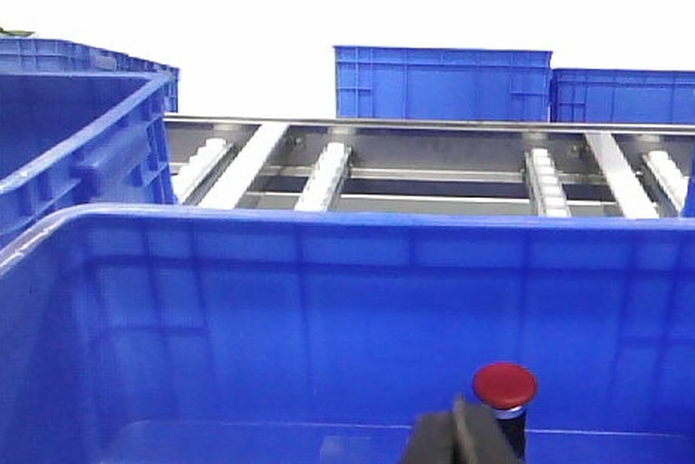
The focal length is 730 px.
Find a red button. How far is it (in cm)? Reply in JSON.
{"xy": [502, 385], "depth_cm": 43.6}
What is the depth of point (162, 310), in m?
0.471
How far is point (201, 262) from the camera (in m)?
0.454
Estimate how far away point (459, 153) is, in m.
1.078
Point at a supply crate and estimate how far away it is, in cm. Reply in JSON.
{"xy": [387, 83], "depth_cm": 142.9}
